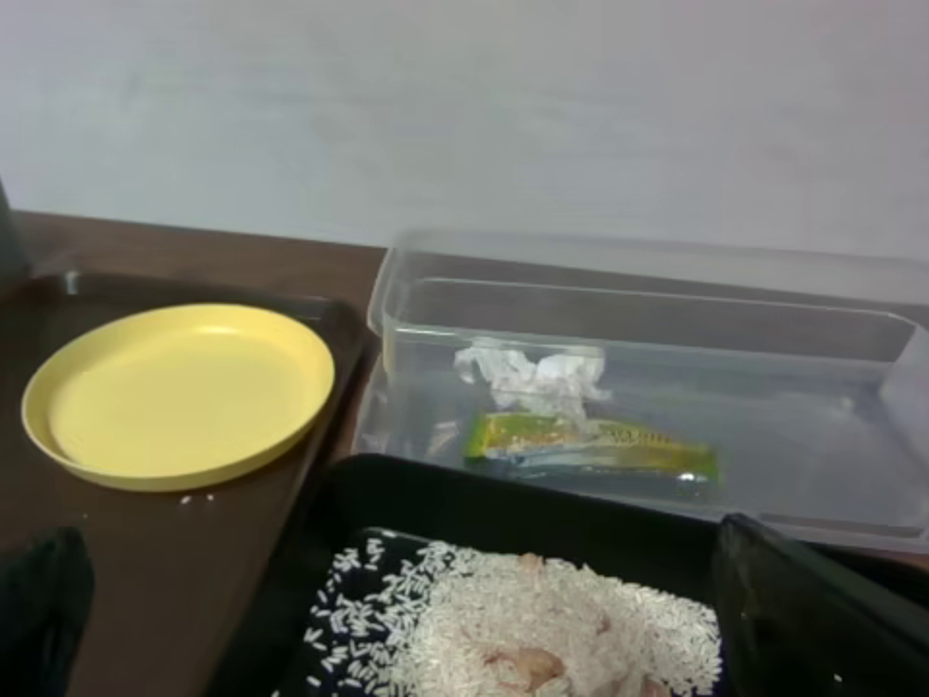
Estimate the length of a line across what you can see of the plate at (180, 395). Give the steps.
Actual size ~ 18.0 cm
Opposite edges: (25, 429), (332, 367)
Size in pixels = sqrt((332 - 25)**2 + (429 - 367)**2) = 313 px
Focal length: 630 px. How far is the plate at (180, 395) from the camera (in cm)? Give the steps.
Distance from the camera = focal length * actual size / size in pixels = 630 * 18.0 / 313 = 36.2 cm
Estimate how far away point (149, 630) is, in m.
0.26
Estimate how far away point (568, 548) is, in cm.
28.9
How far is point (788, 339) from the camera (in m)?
0.40
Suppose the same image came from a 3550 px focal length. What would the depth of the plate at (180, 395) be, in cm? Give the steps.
Distance from the camera = focal length * actual size / size in pixels = 3550 * 18.0 / 313 = 204.2 cm
